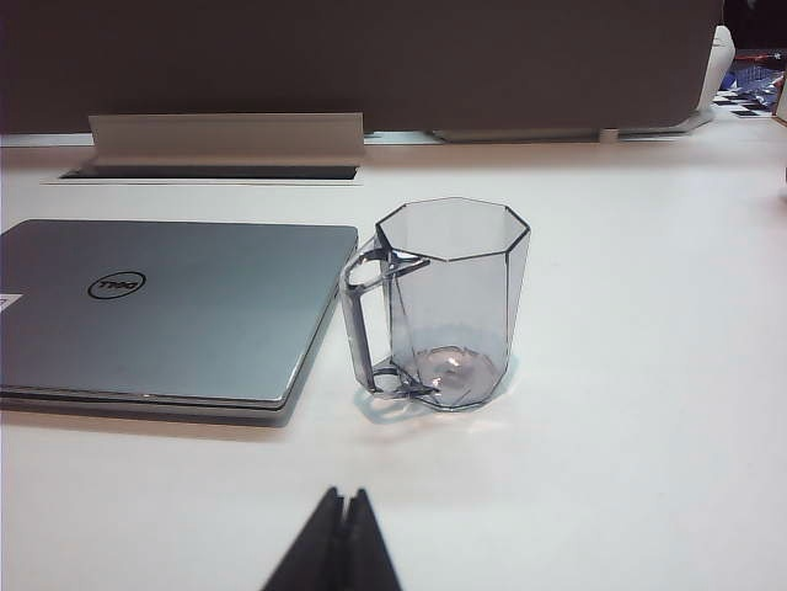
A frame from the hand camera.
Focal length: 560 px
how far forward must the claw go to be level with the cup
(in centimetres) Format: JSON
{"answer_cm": 18.1}
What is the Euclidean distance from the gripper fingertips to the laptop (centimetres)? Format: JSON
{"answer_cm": 31.1}
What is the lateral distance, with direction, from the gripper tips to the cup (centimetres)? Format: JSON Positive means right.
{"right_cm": 3.0}
